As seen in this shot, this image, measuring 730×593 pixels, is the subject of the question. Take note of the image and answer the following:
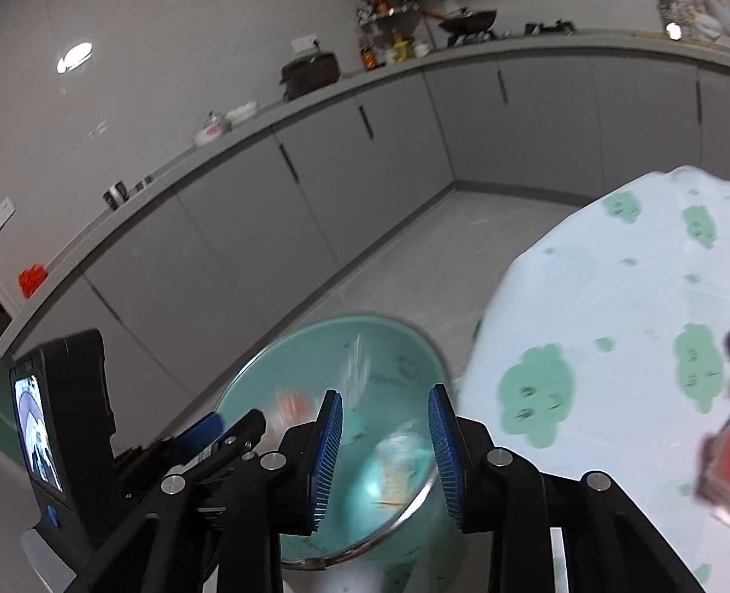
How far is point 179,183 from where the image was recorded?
903mm

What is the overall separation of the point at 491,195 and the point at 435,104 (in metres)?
0.55

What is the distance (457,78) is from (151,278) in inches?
58.14

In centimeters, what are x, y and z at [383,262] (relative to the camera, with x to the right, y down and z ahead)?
(8.2, -15.2, 149.4)

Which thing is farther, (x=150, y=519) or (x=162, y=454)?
(x=162, y=454)

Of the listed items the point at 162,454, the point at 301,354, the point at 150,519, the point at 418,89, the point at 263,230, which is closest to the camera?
the point at 150,519

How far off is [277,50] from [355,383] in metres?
1.83

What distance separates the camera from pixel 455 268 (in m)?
1.29

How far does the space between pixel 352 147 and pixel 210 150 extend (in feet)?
1.90

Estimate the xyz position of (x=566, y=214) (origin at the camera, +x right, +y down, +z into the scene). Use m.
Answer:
(0.896, -0.381, 1.288)

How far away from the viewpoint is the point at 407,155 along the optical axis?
4.821 feet

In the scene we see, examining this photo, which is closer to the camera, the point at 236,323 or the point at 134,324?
the point at 134,324

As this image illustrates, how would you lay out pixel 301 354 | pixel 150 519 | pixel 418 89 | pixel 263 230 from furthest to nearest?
1. pixel 418 89
2. pixel 263 230
3. pixel 301 354
4. pixel 150 519

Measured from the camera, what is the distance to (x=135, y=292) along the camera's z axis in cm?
89.6

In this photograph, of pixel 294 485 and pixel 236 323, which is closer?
pixel 294 485

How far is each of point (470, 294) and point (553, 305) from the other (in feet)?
3.18

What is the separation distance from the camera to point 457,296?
1.17 metres

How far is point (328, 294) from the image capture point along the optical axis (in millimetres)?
1432

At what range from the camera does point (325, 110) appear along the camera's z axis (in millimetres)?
1143

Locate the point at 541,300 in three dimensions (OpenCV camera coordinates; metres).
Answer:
(0.126, 0.001, 0.218)

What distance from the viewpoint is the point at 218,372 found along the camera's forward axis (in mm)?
1174

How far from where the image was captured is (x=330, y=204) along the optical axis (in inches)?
50.74

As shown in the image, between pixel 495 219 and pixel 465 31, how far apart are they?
3.199 feet
